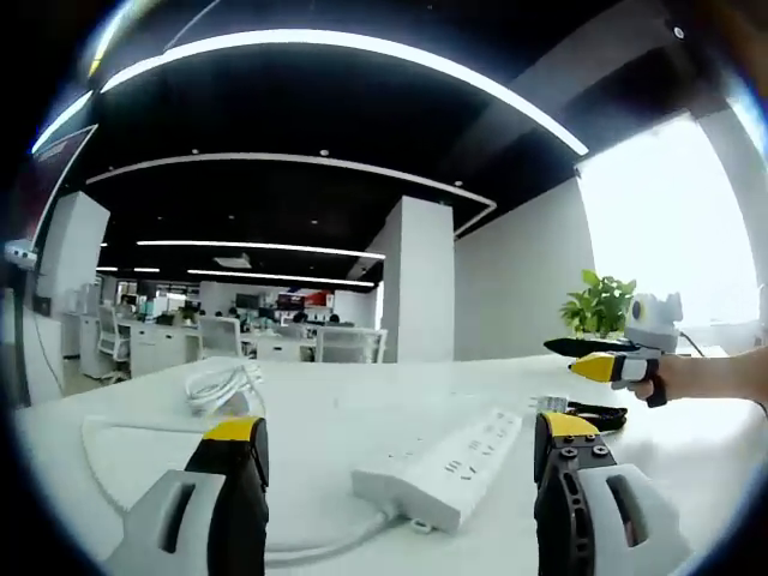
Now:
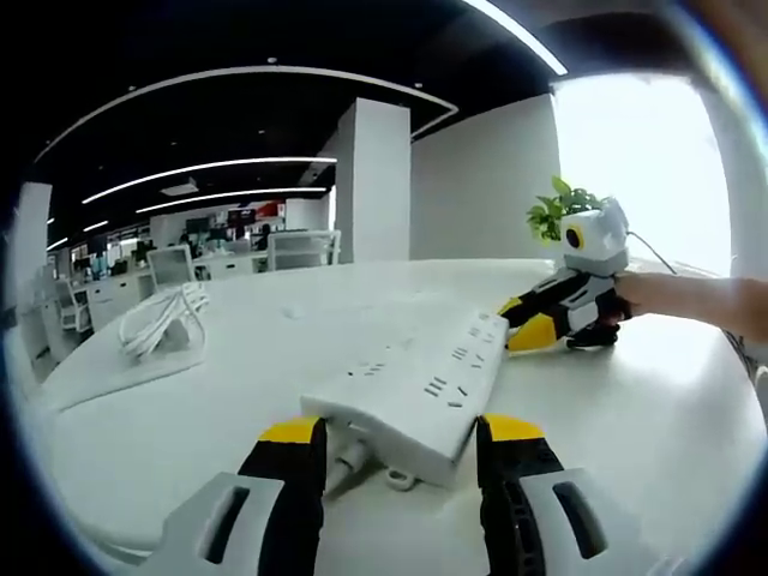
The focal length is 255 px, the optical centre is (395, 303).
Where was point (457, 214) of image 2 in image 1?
[500, 312]
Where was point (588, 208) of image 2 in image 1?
[616, 294]
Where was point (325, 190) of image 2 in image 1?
[373, 285]
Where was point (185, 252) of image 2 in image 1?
[235, 326]
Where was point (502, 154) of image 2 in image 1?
[539, 247]
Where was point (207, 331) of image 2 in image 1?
[267, 408]
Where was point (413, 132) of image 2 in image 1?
[456, 230]
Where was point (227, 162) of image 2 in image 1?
[280, 246]
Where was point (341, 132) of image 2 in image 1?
[388, 229]
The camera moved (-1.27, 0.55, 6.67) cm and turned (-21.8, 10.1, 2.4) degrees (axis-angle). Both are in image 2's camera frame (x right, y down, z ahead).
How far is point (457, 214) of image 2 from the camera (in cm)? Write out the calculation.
Match in image 1: (500, 312)
Lens distortion: small
With the camera's turn undone = (500, 312) rotated by (21.8, -10.1, -2.4) degrees = (453, 210)
Parallax in x = 453 - 457 = -4 px, too small to triangulate
Depth by eye ≈ 298.8 cm
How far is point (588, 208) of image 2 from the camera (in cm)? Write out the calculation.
Match in image 1: (616, 294)
Lens distortion: too large to triangulate
Depth by eye ≈ 64.6 cm
